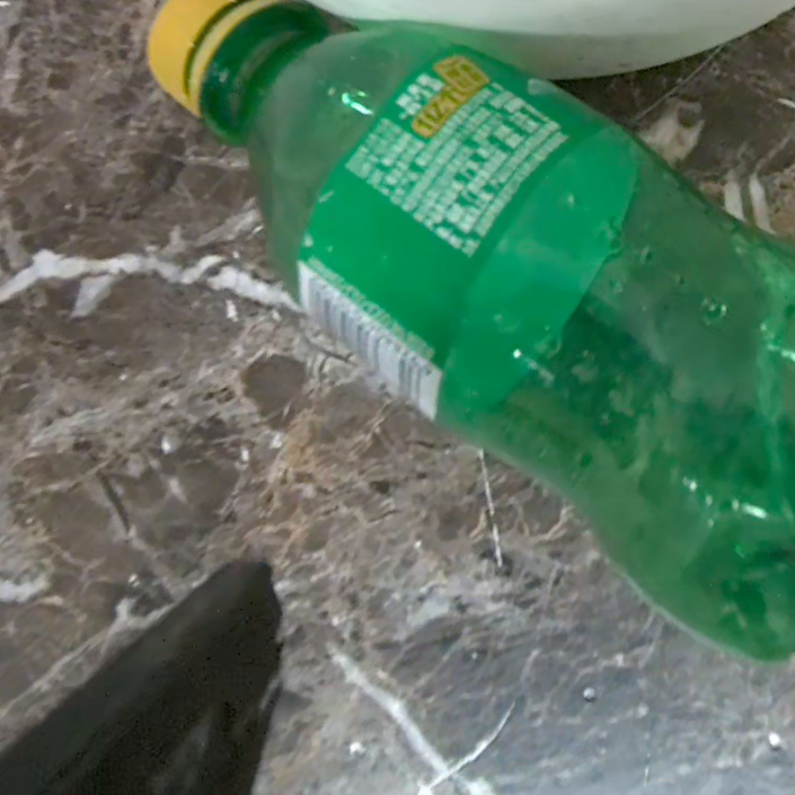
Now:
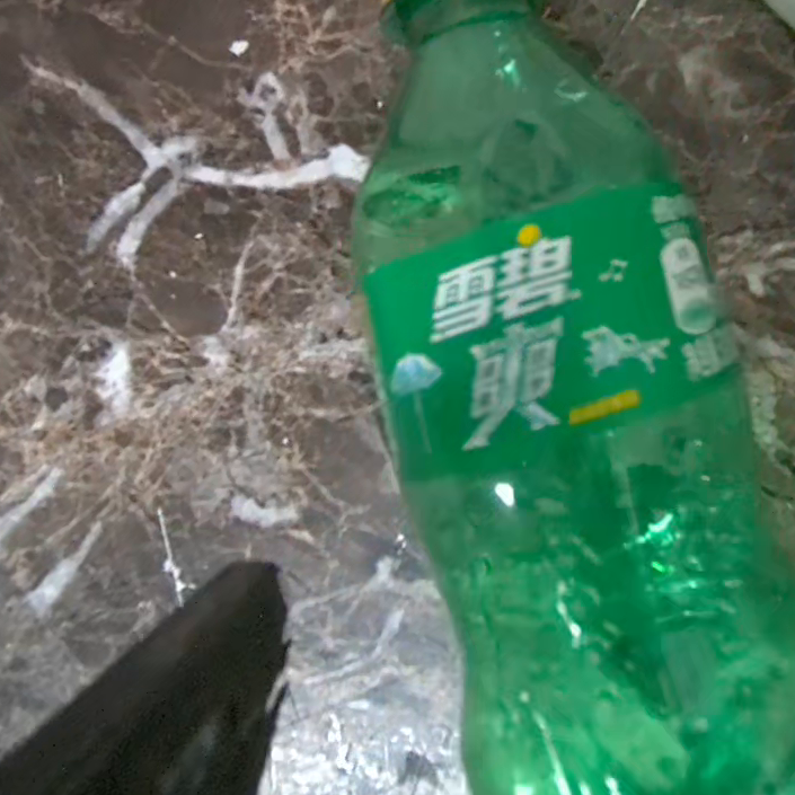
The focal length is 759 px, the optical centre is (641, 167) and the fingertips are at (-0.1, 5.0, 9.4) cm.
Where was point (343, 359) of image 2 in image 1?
[67, 434]
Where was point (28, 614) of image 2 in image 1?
out of view
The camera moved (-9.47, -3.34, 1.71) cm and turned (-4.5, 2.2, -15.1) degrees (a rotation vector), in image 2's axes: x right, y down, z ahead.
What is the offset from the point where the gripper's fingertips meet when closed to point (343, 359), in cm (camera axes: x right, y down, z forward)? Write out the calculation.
In image 1: (67, 434)
Lens distortion: small
With the camera's turn undone = (67, 434) rotated by (4.5, -2.2, 15.1) degrees = (-13, 214)
Parallax in x = -13 - 343 = -356 px
Pixels from centre = -13 - 641 = -654 px
Depth = (focal length * move right - pixels from centre * move ahead) / parallax = (759 * (-9.47) - (-654) * 1.71) / (-356) = (-7187.73 - (-1118.34)) / (-356) = -6069.39 / (-356) = 17.0 cm
Right of the camera ~ -6.7 cm
Down from the camera ~ 4.0 cm
From the fingertips = (right, down, depth) - fingertips = (-6.7, 4.0, 17.0) - (-0.1, 5.0, 9.4) = (-6.6, -1.0, 7.6) cm
Is that point where the fingertips would close? no
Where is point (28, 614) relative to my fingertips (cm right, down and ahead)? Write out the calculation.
In image 1: out of view, so can't triangulate
Depth by eye ~ 17.1 cm
Right of the camera ~ -13.9 cm
Down from the camera ~ 9.4 cm
From the fingertips = (right, down, depth) - fingertips = (-13.9, 9.4, 17.1) - (-0.1, 5.0, 9.4) = (-13.8, 4.4, 7.7) cm
Is that point where the fingertips would close? no
